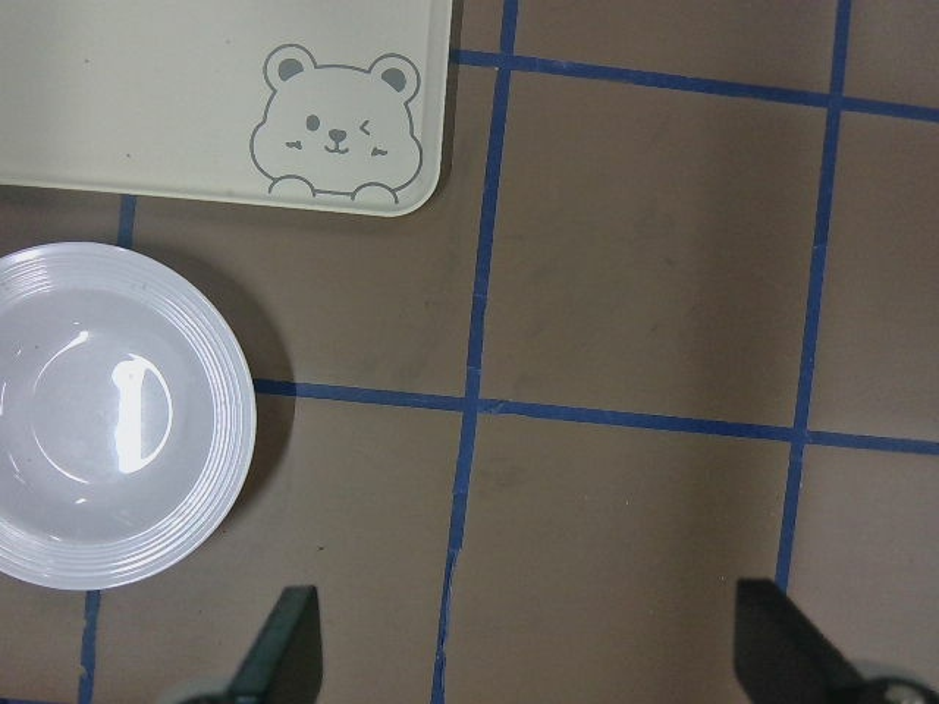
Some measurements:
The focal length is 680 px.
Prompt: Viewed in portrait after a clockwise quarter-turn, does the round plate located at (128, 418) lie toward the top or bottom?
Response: top

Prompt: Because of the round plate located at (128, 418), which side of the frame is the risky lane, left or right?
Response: left

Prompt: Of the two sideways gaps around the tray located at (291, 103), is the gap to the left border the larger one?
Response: no

